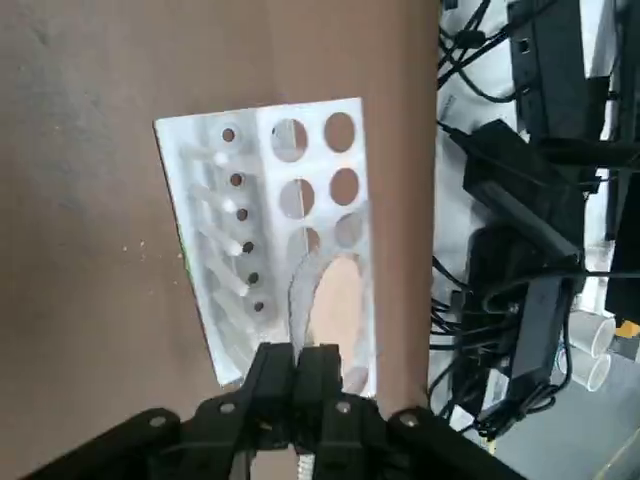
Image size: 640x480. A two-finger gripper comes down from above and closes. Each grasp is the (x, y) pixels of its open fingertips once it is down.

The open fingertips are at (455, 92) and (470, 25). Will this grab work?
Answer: Yes

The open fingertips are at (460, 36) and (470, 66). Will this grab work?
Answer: Yes

